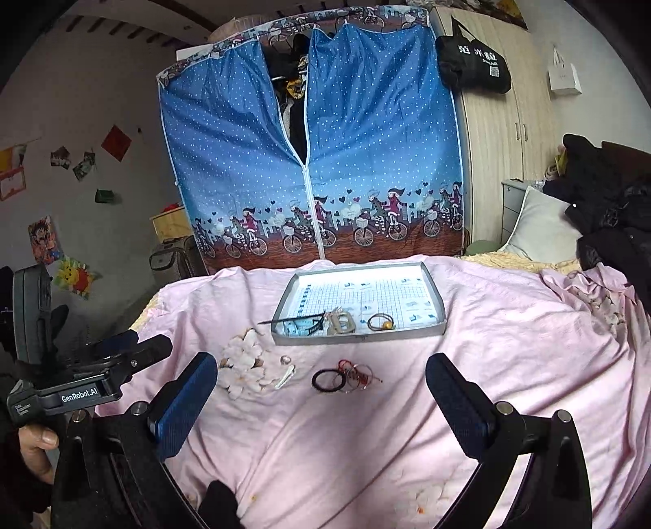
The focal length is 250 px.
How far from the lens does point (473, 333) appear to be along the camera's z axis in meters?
0.410

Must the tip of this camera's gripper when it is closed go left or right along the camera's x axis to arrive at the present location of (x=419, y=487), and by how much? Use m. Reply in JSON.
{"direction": "right", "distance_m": 0.114}

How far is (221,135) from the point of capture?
3.481 ft

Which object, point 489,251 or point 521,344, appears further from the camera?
point 489,251

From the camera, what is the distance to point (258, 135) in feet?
3.416

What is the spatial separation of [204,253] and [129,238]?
1.237m

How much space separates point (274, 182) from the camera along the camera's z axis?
1.140 m

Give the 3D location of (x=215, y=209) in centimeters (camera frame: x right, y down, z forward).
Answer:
(-58.7, -40.8, 125.4)

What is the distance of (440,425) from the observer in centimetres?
27.3

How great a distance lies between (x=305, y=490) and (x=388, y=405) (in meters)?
0.176

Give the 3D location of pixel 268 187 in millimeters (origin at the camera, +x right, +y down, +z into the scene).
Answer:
(-264, -477, 1157)

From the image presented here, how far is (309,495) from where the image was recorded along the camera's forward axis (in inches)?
8.80

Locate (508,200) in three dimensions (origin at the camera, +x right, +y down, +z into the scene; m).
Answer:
(0.996, -0.444, 1.007)

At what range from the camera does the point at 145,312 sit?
69.9cm

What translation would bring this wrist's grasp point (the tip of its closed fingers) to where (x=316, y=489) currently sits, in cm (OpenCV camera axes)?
(-0.8, 21.5, 10.0)

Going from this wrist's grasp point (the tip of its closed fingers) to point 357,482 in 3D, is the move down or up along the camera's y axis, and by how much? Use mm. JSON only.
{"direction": "down", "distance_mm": 206}

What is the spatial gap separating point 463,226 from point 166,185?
9.462 feet

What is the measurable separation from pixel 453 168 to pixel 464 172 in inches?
3.53

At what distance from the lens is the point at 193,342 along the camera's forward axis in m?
0.501

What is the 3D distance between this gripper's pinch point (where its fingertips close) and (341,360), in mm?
319

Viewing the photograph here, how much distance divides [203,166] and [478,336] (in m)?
1.403

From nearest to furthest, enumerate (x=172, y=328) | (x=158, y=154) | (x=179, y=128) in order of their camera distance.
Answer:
(x=172, y=328) < (x=179, y=128) < (x=158, y=154)

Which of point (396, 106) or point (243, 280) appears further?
point (396, 106)

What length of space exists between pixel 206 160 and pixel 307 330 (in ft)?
3.765

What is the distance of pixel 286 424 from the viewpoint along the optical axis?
31.8cm

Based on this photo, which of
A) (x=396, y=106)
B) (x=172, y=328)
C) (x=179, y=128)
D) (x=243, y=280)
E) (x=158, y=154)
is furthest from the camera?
(x=158, y=154)

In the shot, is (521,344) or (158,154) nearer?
(521,344)
